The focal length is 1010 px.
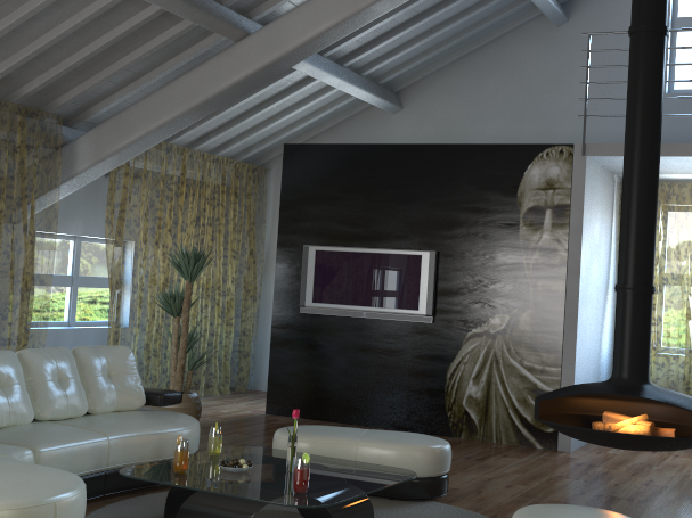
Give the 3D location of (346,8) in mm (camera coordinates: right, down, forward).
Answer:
(1, -1930, 7747)

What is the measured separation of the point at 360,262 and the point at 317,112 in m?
2.35

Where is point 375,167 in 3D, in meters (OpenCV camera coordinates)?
(0.28, -0.85, 9.34)

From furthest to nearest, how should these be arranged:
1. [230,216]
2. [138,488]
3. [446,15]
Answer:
[230,216]
[446,15]
[138,488]

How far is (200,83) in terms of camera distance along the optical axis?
27.2 feet

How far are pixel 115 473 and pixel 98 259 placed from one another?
5.28m

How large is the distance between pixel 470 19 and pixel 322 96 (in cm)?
170

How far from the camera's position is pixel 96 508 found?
552cm

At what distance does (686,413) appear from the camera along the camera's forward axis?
6422 mm

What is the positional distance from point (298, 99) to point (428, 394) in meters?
3.44

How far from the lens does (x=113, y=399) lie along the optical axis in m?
6.40

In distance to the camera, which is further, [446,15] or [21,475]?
[446,15]

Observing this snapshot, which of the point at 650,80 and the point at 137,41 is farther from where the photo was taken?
the point at 137,41

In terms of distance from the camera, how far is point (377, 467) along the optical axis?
18.1 feet

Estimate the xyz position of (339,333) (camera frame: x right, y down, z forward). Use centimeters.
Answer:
(-6, 69, 942)

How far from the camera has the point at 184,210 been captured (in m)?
17.2

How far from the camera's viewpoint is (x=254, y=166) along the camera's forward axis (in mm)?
18753

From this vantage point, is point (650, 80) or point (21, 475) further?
point (650, 80)

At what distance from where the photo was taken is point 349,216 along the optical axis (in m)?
9.43

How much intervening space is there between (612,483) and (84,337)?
5.63 m

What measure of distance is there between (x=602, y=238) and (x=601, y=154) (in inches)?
42.0

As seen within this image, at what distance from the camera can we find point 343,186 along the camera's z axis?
9475mm

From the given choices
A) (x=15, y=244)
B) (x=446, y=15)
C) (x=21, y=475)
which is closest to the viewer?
(x=21, y=475)
